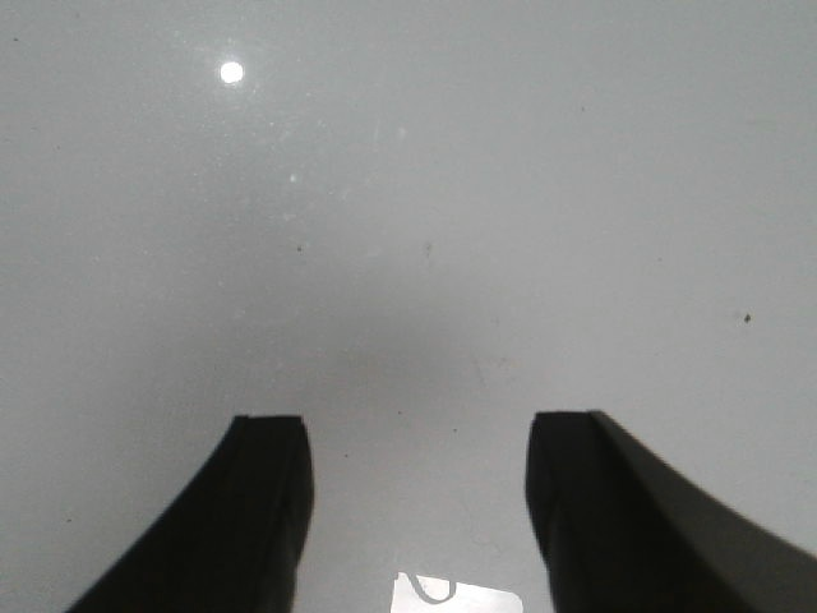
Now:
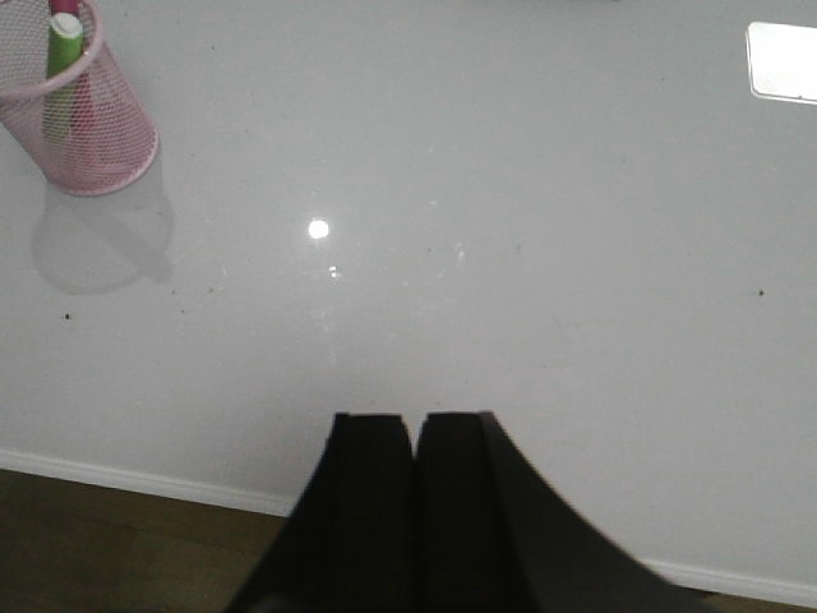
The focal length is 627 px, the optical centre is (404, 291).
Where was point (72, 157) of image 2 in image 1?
out of view
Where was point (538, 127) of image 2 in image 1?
[463, 51]
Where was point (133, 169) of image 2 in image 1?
out of view
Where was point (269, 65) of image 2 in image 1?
out of view
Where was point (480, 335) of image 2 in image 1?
[368, 384]
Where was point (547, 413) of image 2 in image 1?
[455, 499]
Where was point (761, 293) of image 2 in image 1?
[747, 318]
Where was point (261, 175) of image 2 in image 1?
[37, 120]
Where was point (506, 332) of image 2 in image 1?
[404, 380]
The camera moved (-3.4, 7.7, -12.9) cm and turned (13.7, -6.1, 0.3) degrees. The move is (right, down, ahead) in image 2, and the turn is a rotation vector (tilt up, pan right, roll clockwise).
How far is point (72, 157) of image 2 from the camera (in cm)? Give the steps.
In image 1: out of view, so can't triangulate
Depth by eye ~ 40.1 cm
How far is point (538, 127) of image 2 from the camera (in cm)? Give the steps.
In image 1: (463, 51)
Lens distortion: small
With the camera's turn undone = (463, 51) rotated by (-13.7, 6.1, -0.3) degrees = (525, 209)
Disparity in y = 209 - 127 = 82 px
Pixels from centre = 209 - 291 = -82 px
Depth = (focal length * move down - pixels from centre * move ahead) / disparity = (627 * 7.7 - (-82) * (-12.9)) / 82 = (4827.9 - 1057.8) / 82 = 3770.1 / 82 = 46.0 cm
